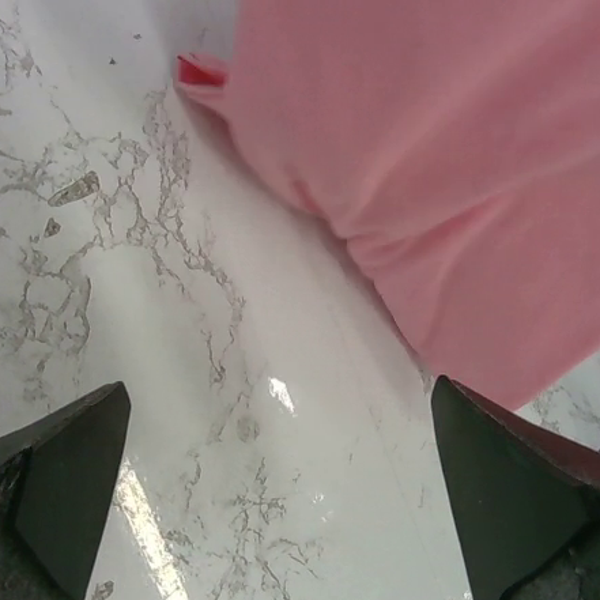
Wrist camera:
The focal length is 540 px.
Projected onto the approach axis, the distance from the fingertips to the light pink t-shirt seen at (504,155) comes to 102 mm.
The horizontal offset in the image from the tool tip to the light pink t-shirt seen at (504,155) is 87 mm right.
